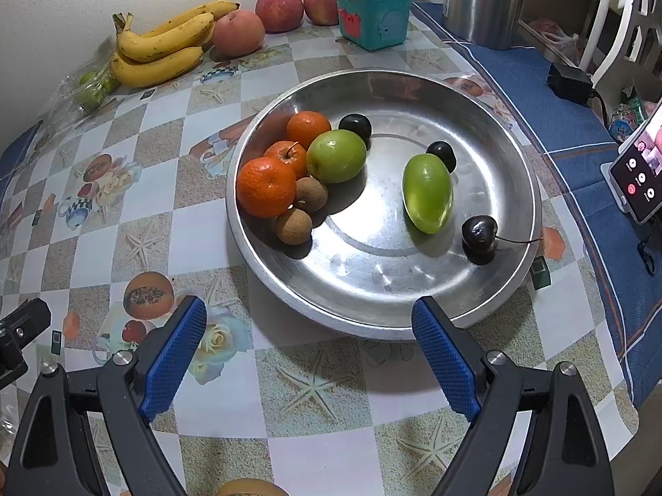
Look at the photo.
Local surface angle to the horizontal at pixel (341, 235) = 0 degrees
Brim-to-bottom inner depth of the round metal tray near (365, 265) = 3 centimetres
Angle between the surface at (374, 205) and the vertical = 89 degrees
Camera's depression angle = 68 degrees
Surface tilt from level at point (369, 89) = 53 degrees
